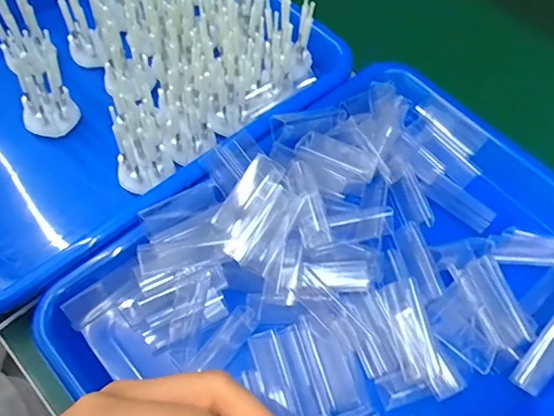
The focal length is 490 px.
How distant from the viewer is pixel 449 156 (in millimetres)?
372

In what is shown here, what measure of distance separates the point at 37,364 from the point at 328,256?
196 mm

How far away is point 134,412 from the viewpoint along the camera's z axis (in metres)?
0.18

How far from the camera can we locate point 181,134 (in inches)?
13.40

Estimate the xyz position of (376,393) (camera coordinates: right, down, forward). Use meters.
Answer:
(0.059, 0.110, 0.288)

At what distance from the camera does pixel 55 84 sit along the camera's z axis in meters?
0.33

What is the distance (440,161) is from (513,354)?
5.64 inches

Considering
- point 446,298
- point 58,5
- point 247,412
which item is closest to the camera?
point 247,412

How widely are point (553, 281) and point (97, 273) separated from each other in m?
0.29

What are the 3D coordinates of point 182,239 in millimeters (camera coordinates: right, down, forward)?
(-58, 19, 293)

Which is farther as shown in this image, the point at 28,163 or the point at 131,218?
the point at 28,163

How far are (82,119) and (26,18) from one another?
10.0 cm

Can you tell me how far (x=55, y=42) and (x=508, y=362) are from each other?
1.277ft

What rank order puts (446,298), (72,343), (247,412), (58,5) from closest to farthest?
(247,412) < (72,343) < (446,298) < (58,5)

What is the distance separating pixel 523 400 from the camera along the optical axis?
285 mm

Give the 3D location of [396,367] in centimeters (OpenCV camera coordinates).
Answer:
(7.1, 9.5, 29.3)

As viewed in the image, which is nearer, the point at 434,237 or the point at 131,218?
the point at 131,218

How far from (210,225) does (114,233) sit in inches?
2.32

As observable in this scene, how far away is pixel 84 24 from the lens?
372 mm

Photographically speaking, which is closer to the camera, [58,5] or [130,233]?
[130,233]

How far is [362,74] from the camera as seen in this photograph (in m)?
0.39

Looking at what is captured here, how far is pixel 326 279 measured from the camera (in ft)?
1.00

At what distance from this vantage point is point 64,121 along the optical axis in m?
0.34
